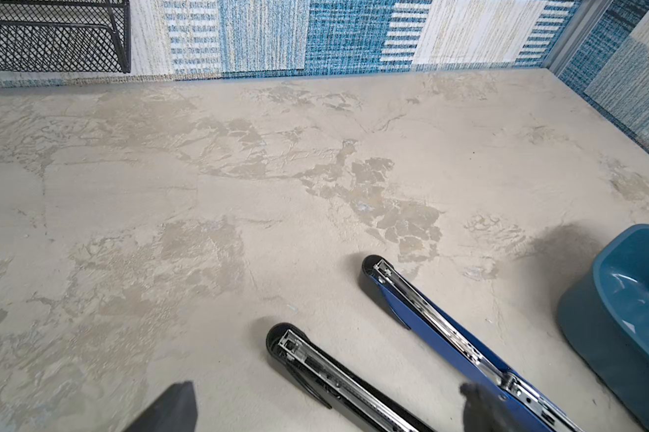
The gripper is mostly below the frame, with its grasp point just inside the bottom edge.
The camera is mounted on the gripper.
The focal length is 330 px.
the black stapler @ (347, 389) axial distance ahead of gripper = 9.6 cm
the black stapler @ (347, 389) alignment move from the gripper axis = 1.7 cm to the right and 12.1 cm down
